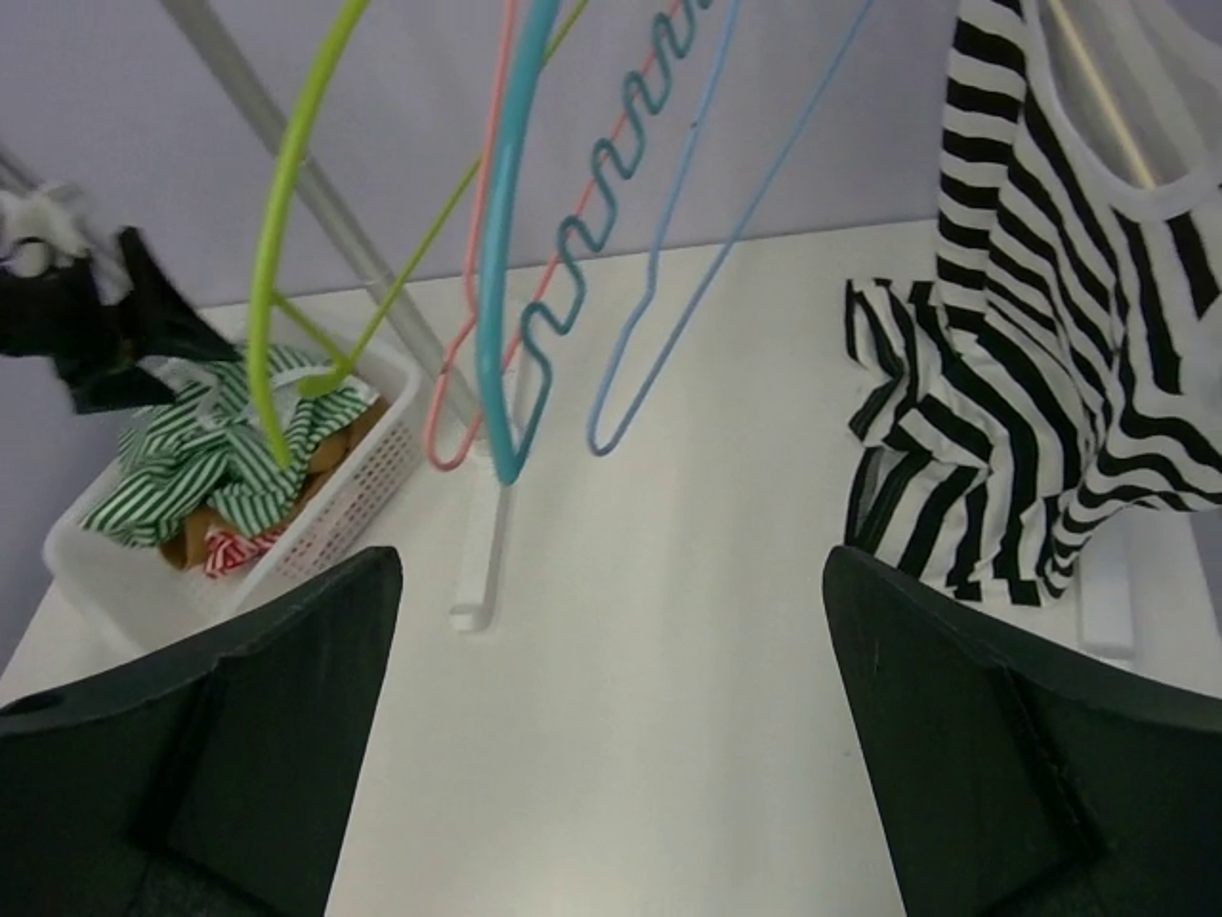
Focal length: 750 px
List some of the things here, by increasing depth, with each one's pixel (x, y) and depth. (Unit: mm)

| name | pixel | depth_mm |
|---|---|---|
| black white striped cloth | [1058, 371] | 540 |
| green white striped cloth | [209, 446] | 645 |
| red patterned cloth | [228, 551] | 676 |
| white plastic basket | [142, 604] | 698 |
| brown cloth | [188, 549] | 702 |

